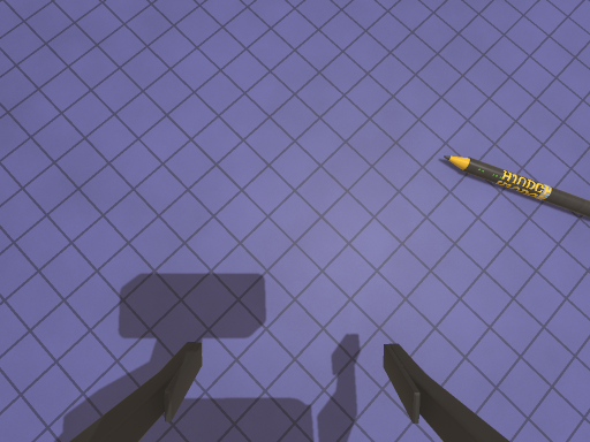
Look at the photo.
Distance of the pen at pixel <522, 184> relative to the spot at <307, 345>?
14.1 centimeters.

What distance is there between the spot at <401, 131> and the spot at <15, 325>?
22.2 centimeters.

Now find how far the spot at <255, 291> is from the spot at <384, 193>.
8.6 centimeters.

